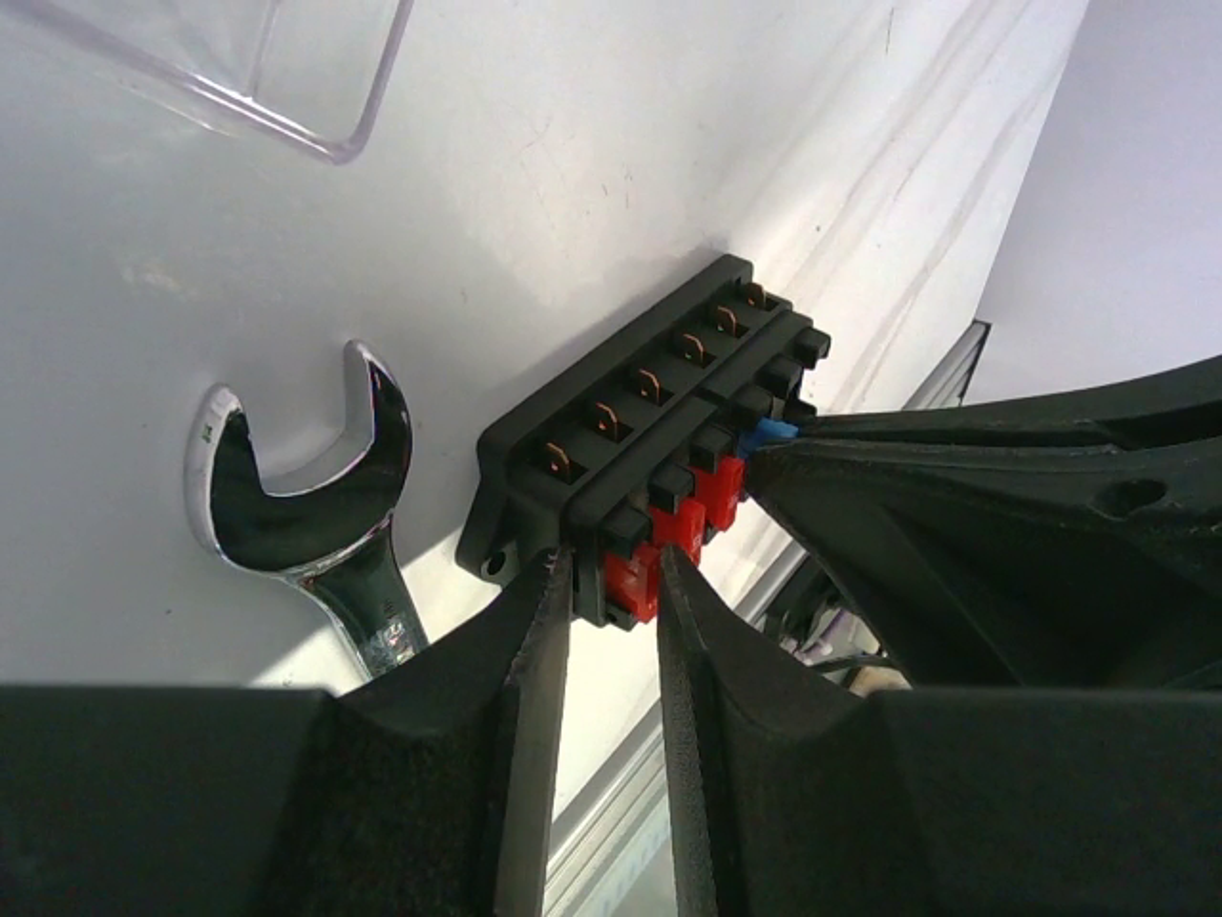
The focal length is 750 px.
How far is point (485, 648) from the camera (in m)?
0.092
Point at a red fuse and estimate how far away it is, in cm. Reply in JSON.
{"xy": [718, 488], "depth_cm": 16.5}
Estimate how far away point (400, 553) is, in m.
0.139
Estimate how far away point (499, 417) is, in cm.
14.7
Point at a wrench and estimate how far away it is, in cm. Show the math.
Position in the image: (312, 526)
Opposite edges: (191, 521), (395, 506)
Size in the image = sqrt((395 - 191)**2 + (521 - 506)**2) = 205 px
Physical size ~ 3.2 cm
Distance = focal length * physical size / size in the image = 750 * 3.2 / 205 = 11.7 cm
